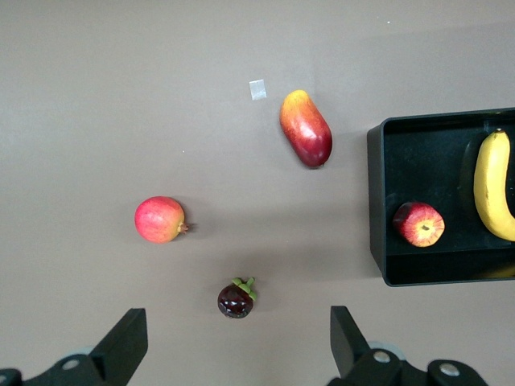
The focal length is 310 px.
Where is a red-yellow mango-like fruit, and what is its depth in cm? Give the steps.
Position in the image: (304, 126)
Edge pixels: (286, 97), (325, 162)
Size in pixels = √((325 − 286)² + (162 − 97)²) = 76 px
Real size ≈ 11.6 cm
Depth = focal length × real size ÷ size in pixels = 310 × 11.6 ÷ 76 = 47.3 cm
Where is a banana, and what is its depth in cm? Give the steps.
Position in the image: (492, 208)
Edge pixels: (489, 134), (496, 235)
Size in pixels = √((496 − 489)² + (235 − 134)²) = 101 px
Real size ≈ 16.2 cm
Depth = focal length × real size ÷ size in pixels = 310 × 16.2 ÷ 101 = 49.7 cm
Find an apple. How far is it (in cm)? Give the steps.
Position in the image: (417, 220)
Edge pixels: (401, 205), (436, 241)
Size in pixels = √((436 − 401)² + (241 − 205)²) = 50 px
Real size ≈ 7.3 cm
Depth = focal length × real size ÷ size in pixels = 310 × 7.3 ÷ 50 = 45.3 cm
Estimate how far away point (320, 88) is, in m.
0.51
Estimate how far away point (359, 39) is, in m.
0.49
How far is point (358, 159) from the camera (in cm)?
52.1
